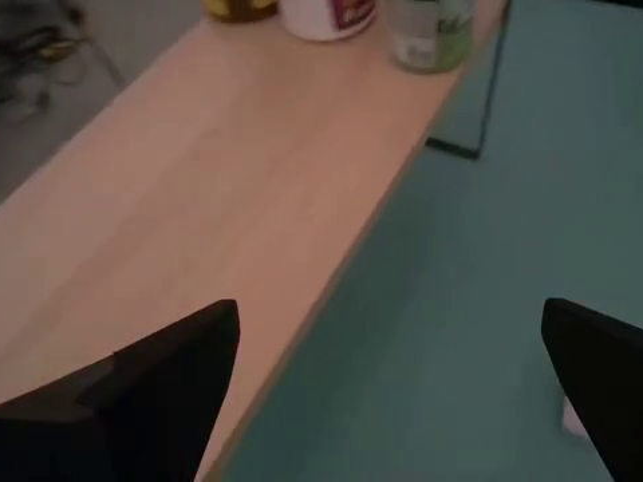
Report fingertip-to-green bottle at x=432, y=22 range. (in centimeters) 17.7 cm.
